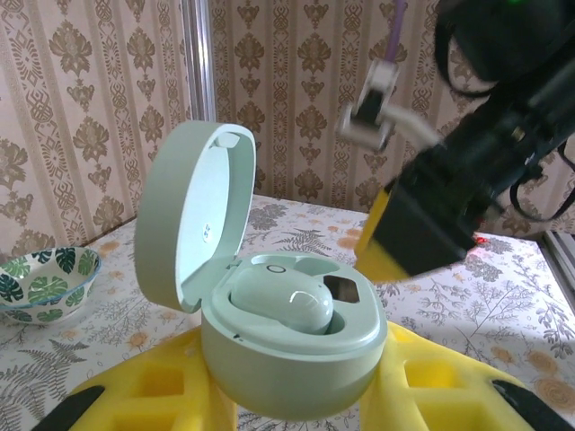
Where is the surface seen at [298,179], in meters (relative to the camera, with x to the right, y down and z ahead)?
(0.019, -0.084, 0.799)

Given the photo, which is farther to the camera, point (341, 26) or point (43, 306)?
point (341, 26)

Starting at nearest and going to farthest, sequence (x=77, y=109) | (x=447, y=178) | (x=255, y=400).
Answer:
(x=255, y=400) < (x=447, y=178) < (x=77, y=109)

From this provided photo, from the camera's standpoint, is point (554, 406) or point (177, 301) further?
point (554, 406)

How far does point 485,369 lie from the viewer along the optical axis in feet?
0.211

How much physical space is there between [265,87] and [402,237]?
617mm

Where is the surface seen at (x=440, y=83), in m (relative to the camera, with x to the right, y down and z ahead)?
(0.268, -0.237, 0.619)

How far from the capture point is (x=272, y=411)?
63mm

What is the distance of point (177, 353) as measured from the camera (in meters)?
0.072

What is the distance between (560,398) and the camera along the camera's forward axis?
0.331 m

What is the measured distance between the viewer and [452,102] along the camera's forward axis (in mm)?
625

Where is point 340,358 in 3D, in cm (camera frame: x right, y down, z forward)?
(0.8, 2.4, 5.9)

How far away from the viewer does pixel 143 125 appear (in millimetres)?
667

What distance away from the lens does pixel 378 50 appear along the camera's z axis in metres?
0.637

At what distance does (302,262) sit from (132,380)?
4.9 centimetres

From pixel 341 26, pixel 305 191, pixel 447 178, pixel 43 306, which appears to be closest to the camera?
pixel 447 178

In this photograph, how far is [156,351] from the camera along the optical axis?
0.072 metres

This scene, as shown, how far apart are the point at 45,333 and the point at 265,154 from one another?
0.543 m

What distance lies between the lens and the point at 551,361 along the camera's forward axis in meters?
0.370

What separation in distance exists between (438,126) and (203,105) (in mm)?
496

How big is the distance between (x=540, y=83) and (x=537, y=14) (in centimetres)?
4.3

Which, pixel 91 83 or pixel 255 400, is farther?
pixel 91 83
